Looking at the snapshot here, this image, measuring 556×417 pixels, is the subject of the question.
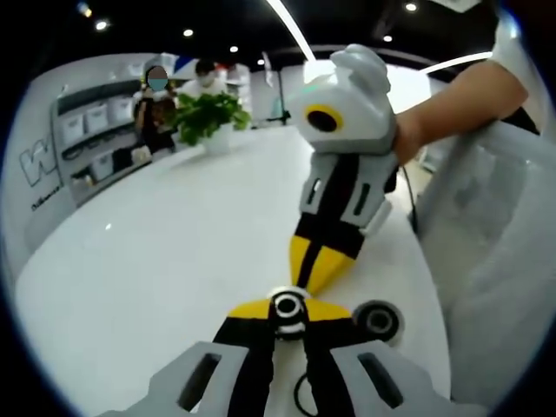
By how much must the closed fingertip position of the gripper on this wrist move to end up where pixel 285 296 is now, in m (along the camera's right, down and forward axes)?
(-0.003, 0.002, 0.011)

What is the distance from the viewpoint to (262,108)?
14.178 feet

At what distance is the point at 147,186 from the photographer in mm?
493

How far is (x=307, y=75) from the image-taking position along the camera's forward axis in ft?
12.886

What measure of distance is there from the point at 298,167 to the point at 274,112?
1.692 m

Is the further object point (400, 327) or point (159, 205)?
point (159, 205)

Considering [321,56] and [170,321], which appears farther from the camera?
[321,56]

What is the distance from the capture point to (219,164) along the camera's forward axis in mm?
564

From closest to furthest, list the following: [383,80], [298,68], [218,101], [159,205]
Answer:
[383,80] < [159,205] < [218,101] < [298,68]

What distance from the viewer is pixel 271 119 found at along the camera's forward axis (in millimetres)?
1788

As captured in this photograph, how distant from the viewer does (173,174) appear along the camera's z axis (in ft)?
1.828

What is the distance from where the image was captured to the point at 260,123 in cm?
185.4

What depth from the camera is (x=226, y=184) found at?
39.3cm

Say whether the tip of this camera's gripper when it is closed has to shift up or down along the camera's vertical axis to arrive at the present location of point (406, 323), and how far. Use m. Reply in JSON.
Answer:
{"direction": "down", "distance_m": 0.030}

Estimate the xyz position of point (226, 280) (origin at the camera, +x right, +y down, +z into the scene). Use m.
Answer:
(-0.057, 0.065, 0.167)

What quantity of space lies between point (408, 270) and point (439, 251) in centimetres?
5.9

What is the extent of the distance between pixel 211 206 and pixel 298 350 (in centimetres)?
27.0

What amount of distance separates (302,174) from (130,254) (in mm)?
372

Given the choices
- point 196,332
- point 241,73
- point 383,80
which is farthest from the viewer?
point 241,73

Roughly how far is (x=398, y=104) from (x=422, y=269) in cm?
531.2

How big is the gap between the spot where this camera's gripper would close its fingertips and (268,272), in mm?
61

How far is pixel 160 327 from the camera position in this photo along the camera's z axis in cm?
11.5

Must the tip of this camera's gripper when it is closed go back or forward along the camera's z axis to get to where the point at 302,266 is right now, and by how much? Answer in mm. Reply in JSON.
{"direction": "forward", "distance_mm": 26}

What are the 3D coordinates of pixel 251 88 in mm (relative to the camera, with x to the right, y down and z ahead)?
(-883, -3408, 4124)

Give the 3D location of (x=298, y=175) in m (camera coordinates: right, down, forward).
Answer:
(0.031, -0.083, 0.397)

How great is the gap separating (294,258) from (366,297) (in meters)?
0.072

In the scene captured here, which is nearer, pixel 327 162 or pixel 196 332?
pixel 196 332
